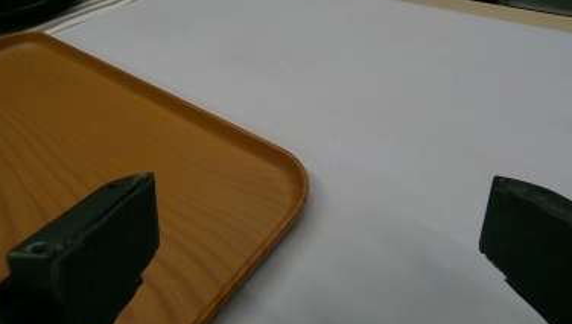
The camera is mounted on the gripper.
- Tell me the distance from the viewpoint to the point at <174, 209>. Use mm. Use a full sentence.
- The point at <174, 209> appears at a camera distance of 192 mm.
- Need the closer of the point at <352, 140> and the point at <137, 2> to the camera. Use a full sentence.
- Looking at the point at <352, 140> and the point at <137, 2>, what sits nearer the lens is the point at <352, 140>.
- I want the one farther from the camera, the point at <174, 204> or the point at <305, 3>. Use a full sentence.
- Measured from the camera, the farther of the point at <174, 204> and the point at <305, 3> is the point at <305, 3>.
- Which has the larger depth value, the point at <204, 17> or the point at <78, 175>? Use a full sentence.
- Given the point at <204, 17> and the point at <78, 175>, the farther one from the lens is the point at <204, 17>.
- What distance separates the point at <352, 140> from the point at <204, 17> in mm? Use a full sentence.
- distance from the point at <352, 140> to the point at <204, 17> is roughly 256 mm
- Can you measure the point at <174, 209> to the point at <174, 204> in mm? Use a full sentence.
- The 3D distance between the point at <174, 209> and the point at <174, 204> comes to 3 mm.
